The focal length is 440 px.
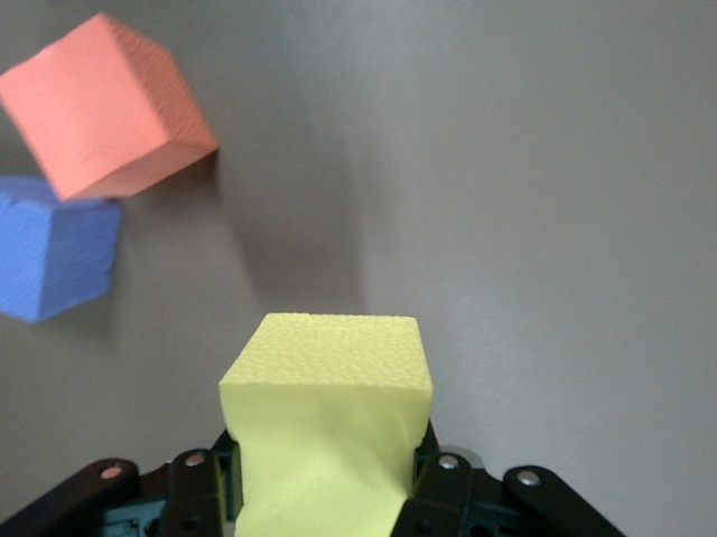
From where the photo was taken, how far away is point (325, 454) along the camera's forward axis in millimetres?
120

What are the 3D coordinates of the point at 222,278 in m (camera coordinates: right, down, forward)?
(-0.087, 0.003, 0.270)

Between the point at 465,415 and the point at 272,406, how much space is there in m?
0.196

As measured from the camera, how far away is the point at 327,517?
0.124 metres

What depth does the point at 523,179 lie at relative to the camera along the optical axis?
0.249 m

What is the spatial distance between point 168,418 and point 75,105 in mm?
200

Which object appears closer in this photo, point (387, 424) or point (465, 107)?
point (387, 424)

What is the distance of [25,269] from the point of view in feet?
0.696

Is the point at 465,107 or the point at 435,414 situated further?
the point at 435,414

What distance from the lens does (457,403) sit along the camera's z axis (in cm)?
28.0

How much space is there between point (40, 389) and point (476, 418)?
293 mm

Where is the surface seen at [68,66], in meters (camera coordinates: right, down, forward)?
(-0.131, -0.092, 0.192)

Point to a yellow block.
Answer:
(328, 432)

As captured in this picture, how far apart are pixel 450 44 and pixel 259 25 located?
10.6cm

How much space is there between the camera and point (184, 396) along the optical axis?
0.945 ft

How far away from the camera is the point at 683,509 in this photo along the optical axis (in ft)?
0.943

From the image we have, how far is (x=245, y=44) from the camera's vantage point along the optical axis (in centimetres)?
24.1

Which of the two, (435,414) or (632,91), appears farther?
(435,414)
